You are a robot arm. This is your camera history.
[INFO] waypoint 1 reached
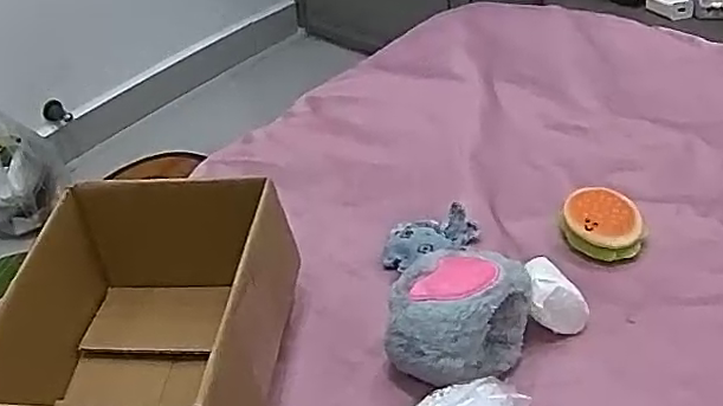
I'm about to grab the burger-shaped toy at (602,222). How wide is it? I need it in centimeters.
6.3cm
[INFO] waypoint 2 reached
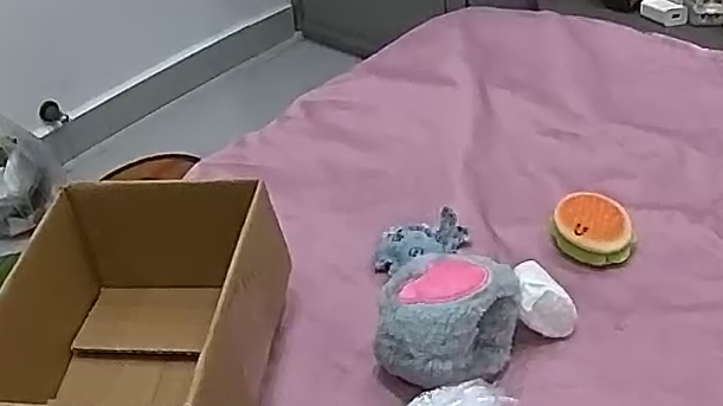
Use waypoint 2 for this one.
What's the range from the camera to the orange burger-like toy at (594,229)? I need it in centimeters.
63.2cm
